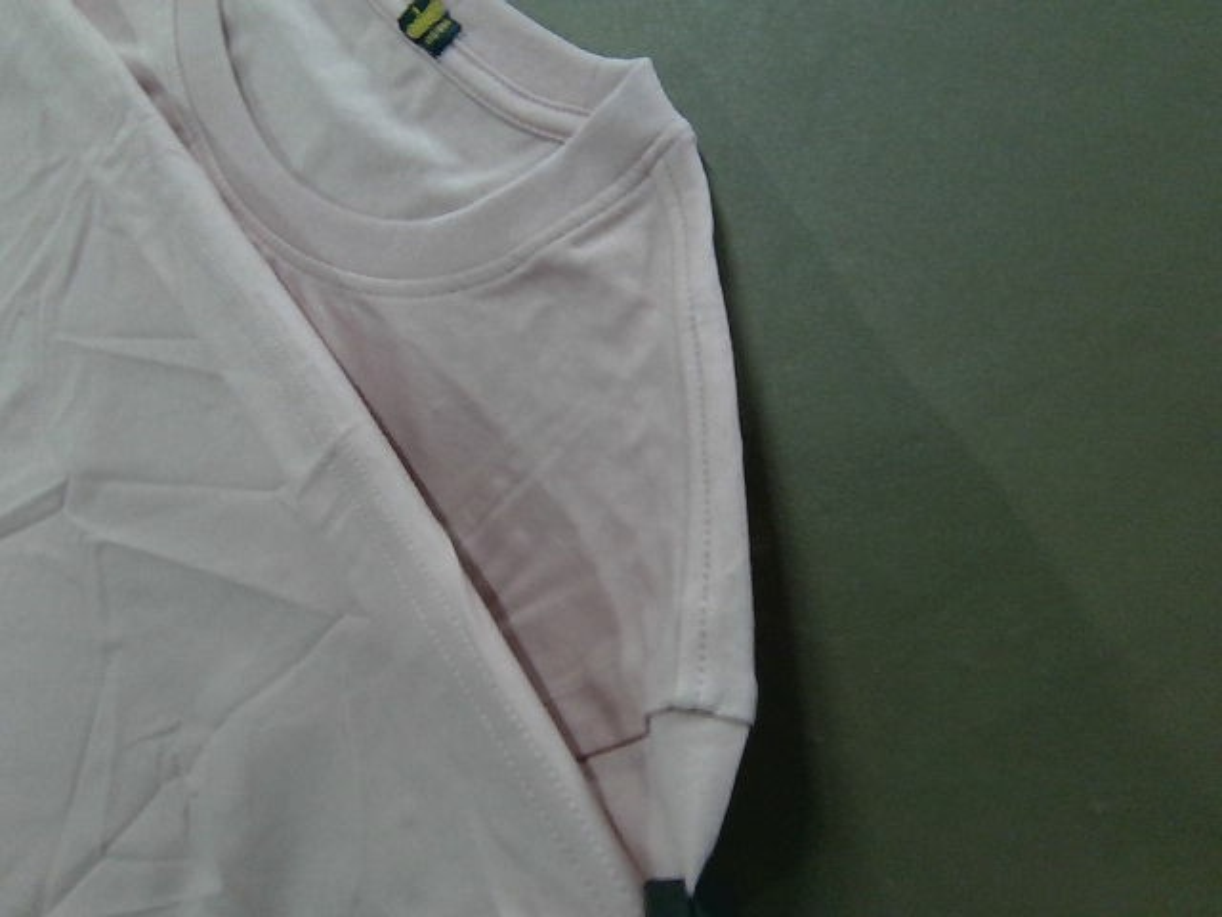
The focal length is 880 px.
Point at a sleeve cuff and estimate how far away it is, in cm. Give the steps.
Location: (697, 765)
Edges: (648, 787), (726, 808)
Span in pixels = √((726 - 648)² + (808 - 787)²) = 81 px
Physical span ≈ 1.7 cm
Depth = focal length · physical span / span in pixels = 880 · 1.7 / 81 = 18.5 cm
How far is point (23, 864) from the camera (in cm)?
26.5
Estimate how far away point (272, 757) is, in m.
0.240
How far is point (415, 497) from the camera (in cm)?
22.6
